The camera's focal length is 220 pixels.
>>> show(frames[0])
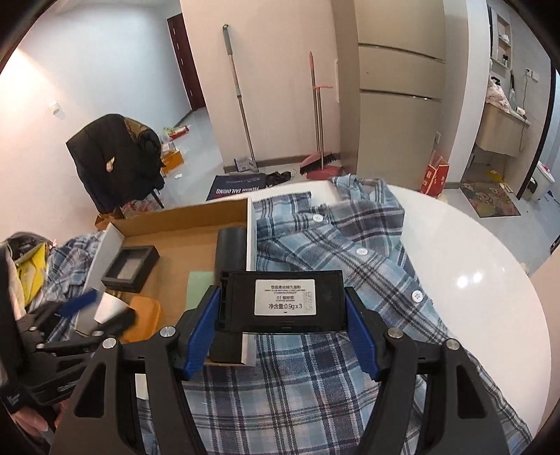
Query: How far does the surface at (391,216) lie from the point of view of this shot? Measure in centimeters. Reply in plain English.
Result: Looks like 22.4 cm.
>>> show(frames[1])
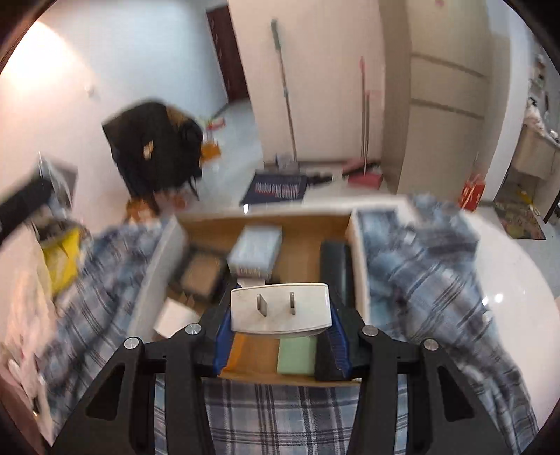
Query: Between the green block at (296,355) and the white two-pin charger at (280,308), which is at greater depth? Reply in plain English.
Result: Looks like the green block.
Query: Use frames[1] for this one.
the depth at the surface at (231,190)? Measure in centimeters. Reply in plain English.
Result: The surface at (231,190) sits about 163.5 cm away.
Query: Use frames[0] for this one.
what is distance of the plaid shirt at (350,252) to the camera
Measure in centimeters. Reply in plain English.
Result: Depth: 22.2 cm.
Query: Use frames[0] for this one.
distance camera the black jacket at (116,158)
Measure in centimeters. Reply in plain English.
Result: 98.7 cm or so.
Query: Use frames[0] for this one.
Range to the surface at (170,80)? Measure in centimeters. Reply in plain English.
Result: I'd say 260.1 cm.
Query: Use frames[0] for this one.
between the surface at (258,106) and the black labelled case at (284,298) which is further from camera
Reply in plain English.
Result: The surface at (258,106) is the farther one.
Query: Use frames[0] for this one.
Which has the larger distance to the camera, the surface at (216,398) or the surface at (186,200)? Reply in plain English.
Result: The surface at (186,200) is further away.
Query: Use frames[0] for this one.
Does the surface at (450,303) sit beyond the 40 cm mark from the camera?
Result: nope
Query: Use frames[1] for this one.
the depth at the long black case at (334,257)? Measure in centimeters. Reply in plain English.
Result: Close to 22.1 cm.
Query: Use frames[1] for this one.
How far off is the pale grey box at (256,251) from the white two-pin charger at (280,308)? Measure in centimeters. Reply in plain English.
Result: 14.7 cm
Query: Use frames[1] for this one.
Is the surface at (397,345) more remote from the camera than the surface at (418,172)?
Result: nope
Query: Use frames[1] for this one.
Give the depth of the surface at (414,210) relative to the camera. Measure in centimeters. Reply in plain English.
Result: 28.0 cm.
